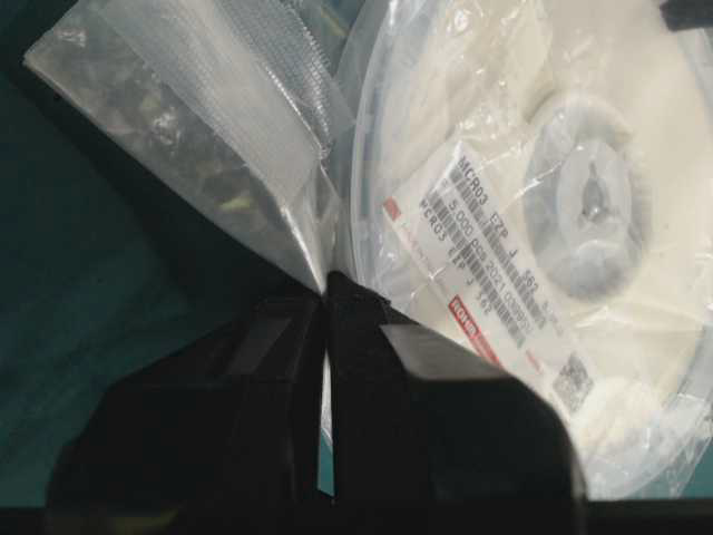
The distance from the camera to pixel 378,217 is 16.3 centimetres.
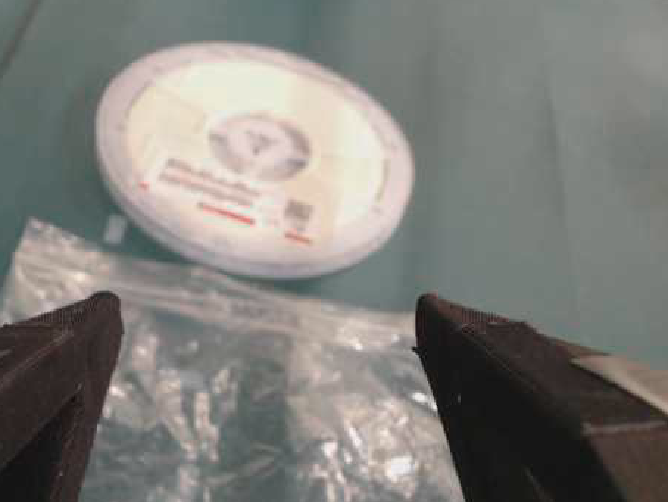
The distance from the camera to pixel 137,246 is 40.7 centimetres.
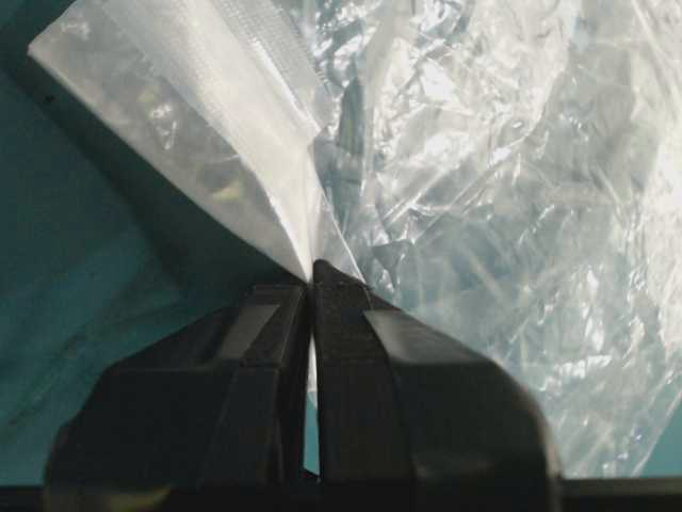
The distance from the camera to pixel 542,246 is 18.8 centimetres.
